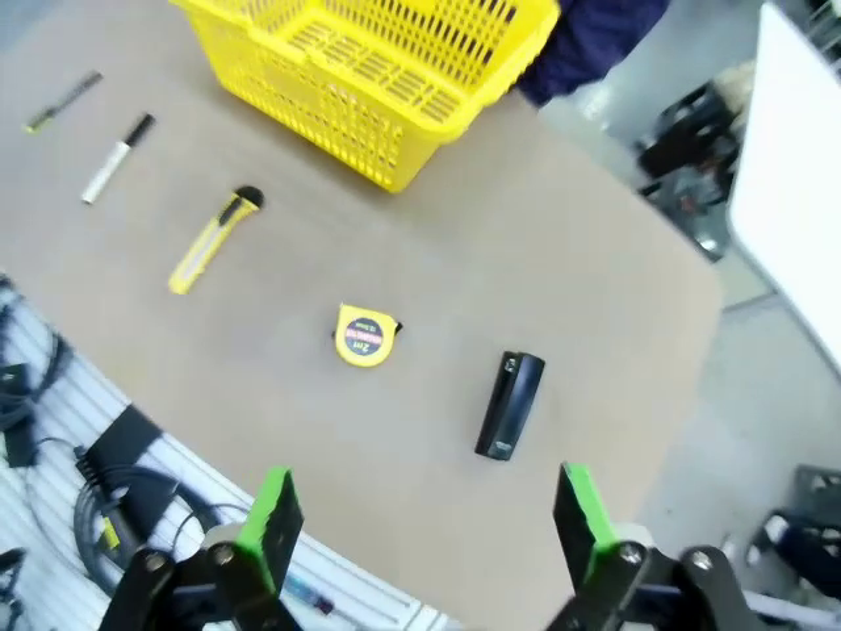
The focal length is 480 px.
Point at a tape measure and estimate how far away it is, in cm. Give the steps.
Location: (364, 335)
Edge pixels: (336, 331), (393, 345)
Size in the image = sqrt((393 - 336)^2 + (345 - 331)^2) = 59 px
Physical size: about 6.0 cm
Depth = focal length * physical size / size in the image = 480 * 6.0 / 59 = 48.8 cm
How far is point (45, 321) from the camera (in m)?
0.475
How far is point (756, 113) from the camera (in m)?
0.770
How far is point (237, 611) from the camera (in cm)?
7.5
